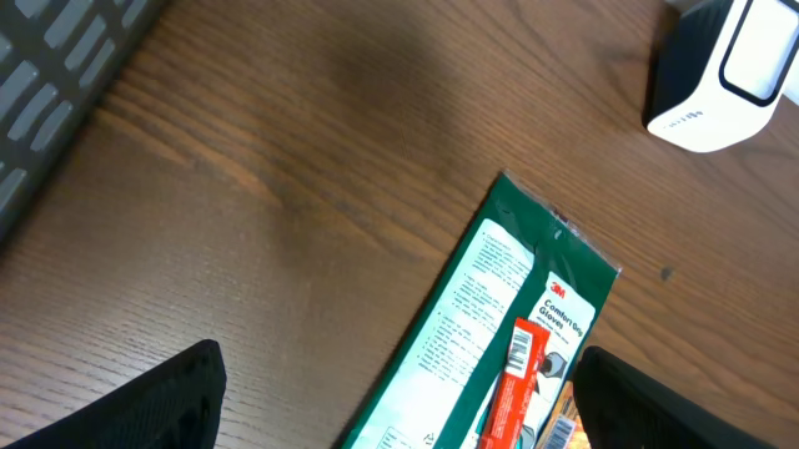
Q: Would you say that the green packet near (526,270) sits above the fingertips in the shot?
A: Yes.
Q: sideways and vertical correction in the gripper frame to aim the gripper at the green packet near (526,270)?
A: 9.5 cm right / 9.5 cm down.
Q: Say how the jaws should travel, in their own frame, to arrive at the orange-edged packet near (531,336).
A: 9.6 cm right / 13.5 cm down / 16.4 cm forward.
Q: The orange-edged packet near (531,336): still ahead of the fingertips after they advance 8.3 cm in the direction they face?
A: Yes.
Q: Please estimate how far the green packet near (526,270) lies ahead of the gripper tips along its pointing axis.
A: 19.3 cm.
